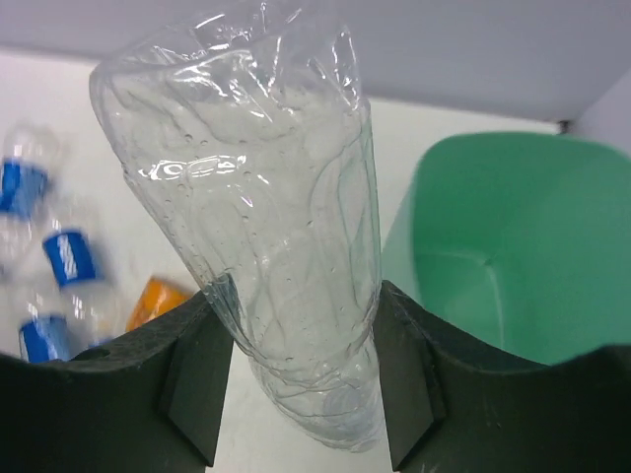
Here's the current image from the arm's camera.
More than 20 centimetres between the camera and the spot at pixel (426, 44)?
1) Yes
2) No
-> 1)
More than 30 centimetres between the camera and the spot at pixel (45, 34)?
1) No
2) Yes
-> 2)
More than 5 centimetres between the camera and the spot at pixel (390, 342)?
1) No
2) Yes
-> 2)
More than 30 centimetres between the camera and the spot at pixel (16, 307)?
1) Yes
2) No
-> 1)
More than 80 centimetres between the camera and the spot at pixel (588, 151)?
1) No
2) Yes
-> 1)
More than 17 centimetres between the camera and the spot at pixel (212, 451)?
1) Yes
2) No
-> 2)
